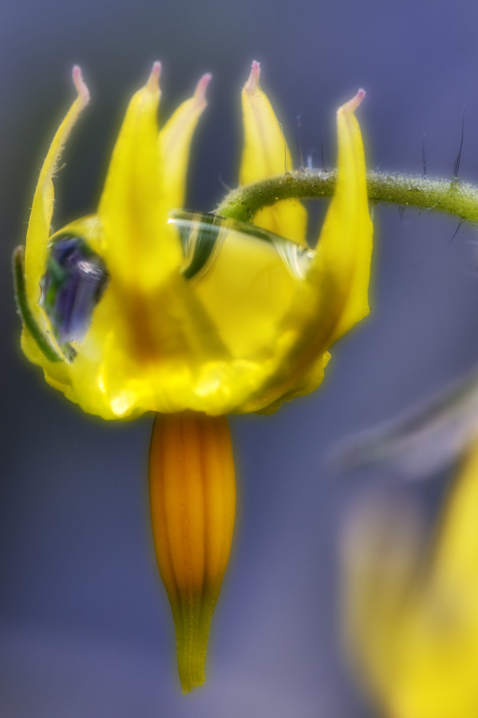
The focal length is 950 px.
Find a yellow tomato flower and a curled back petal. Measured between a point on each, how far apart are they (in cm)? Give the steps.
Yellow tomato flower: pixel (190, 317), depth ≈ 2.9 cm
Curled back petal: pixel (327, 271), depth ≈ 2.8 cm
Gap in the image plane ≈ 0.4 cm
Depth gap = 2.9 - 2.8 = 0.1 cm
Total distance = √(gap in the image plane² + depth gap²) = √(0.4² + 0.1²) = 0.4 cm
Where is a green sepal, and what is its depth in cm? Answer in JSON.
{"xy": [26, 308], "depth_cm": 3.0}
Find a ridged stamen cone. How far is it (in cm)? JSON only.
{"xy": [192, 524], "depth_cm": 3.3}
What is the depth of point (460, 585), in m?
0.044
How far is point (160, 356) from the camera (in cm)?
3.0
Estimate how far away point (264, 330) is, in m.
0.030
